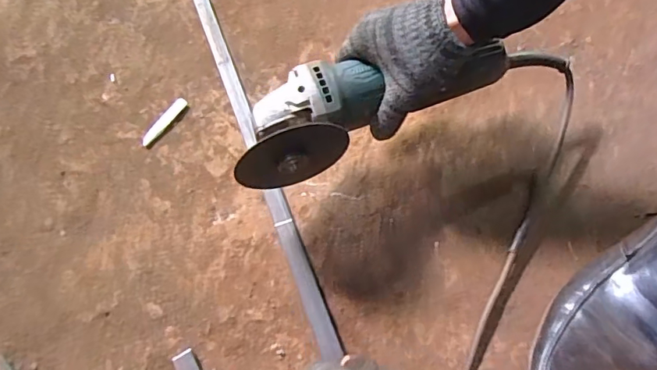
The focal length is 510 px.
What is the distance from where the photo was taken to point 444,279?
1.568 feet

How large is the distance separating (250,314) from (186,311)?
6.1 centimetres

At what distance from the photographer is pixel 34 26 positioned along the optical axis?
0.65 metres

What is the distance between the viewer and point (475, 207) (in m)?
0.50

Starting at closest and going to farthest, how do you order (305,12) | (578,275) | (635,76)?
(578,275) < (635,76) < (305,12)

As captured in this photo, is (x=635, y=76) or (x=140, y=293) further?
(x=635, y=76)

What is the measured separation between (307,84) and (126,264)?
25.7 cm

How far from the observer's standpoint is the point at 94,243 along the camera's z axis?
52.0 centimetres

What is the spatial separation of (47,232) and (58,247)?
0.077ft

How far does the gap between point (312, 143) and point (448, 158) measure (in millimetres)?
173

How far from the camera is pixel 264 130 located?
434 mm

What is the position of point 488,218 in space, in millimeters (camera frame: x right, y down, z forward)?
(156, 32, 496)

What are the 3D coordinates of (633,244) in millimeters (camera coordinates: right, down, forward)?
(256, 50, 426)

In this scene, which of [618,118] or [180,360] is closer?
[180,360]

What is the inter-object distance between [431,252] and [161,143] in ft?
1.03

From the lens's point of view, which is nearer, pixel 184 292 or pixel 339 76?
pixel 339 76

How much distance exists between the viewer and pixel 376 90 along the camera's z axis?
0.45 metres

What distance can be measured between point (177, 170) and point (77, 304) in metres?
0.16

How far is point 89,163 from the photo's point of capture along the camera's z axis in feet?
1.84

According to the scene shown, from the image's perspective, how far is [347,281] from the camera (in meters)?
0.48

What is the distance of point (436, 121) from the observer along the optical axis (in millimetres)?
545

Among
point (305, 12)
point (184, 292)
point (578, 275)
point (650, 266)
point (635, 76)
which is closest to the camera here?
point (650, 266)

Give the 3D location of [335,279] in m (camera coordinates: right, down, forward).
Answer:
(0.006, 0.090, 0.485)
